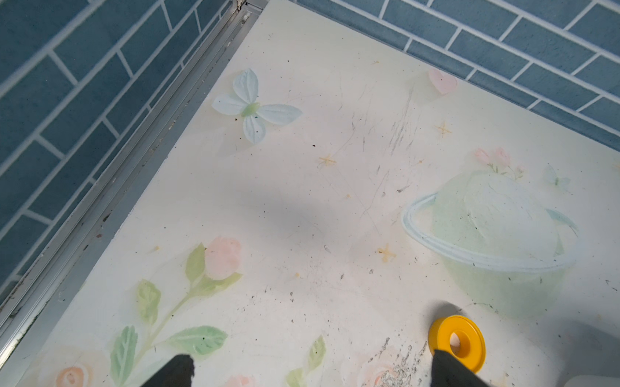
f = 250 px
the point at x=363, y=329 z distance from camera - 26.1 centimetres.
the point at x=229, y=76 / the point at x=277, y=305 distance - 30.2 centimetres.
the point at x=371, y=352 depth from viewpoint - 25.3 centimetres.
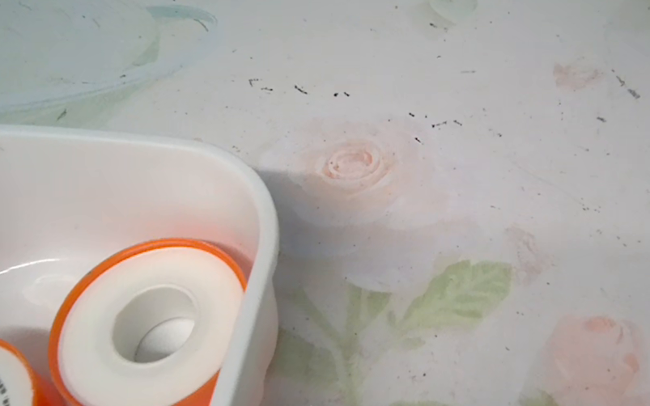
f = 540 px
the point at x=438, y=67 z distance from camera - 34.4 centimetres.
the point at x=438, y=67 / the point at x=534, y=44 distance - 6.8 centimetres.
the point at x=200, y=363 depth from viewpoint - 20.0 centimetres.
